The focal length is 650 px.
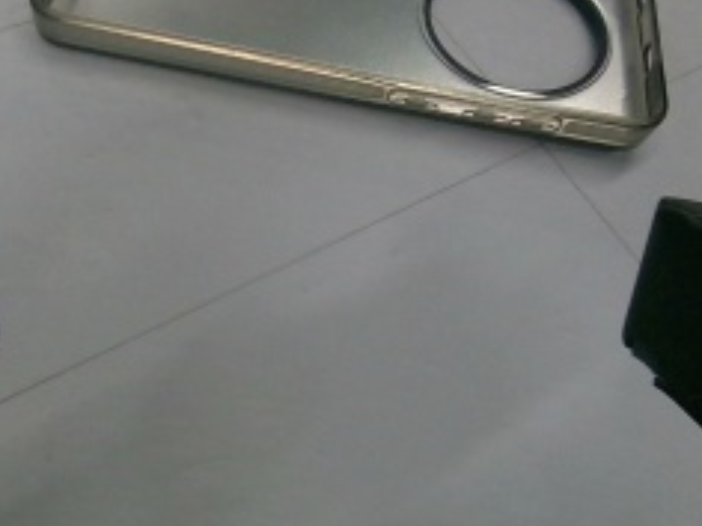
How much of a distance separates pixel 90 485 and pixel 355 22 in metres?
0.140

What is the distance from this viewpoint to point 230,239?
14.9 cm

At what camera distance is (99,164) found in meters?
0.150

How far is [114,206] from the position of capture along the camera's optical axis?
0.479 feet

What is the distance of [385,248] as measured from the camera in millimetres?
157

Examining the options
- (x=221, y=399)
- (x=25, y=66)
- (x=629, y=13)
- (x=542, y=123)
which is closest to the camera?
(x=221, y=399)

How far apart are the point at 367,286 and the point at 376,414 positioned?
30mm

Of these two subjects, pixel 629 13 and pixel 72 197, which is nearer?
pixel 72 197

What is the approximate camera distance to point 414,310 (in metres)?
0.151

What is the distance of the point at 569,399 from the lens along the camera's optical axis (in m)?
0.150

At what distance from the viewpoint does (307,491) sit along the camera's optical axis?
0.128 meters

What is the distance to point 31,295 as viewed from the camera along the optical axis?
133 millimetres

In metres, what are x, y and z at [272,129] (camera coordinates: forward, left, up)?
(0.165, 0.021, 0.034)

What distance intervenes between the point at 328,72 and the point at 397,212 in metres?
0.043

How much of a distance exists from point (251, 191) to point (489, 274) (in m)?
0.060

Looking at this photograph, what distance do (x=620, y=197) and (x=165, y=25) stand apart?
13.0 centimetres

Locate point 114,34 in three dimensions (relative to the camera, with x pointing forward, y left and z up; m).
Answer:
(0.161, 0.061, 0.059)

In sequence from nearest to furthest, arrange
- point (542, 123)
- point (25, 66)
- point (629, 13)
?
point (25, 66), point (542, 123), point (629, 13)

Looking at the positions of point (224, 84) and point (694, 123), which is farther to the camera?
point (694, 123)

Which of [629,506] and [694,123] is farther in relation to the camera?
[694,123]

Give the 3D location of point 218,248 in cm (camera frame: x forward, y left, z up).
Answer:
(14.7, 3.1, 0.3)

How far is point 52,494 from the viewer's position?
11.7 cm

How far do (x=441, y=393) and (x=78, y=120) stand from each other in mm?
109
